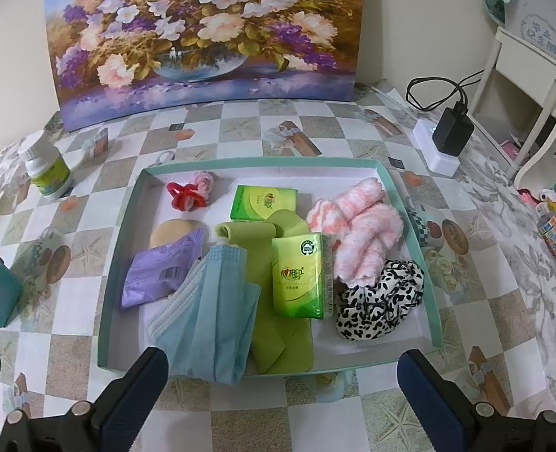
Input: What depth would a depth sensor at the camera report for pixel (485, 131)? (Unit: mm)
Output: Roughly 507 mm from the viewpoint.
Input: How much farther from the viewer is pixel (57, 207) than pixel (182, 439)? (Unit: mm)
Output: Pixel (57, 207) is farther by 156 mm.
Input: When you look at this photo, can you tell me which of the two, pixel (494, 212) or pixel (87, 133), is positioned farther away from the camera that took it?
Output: That's pixel (87, 133).
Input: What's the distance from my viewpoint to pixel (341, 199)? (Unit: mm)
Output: The camera is 253 mm from pixel (341, 199).
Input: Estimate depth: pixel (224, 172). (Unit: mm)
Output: That's 327 mm.
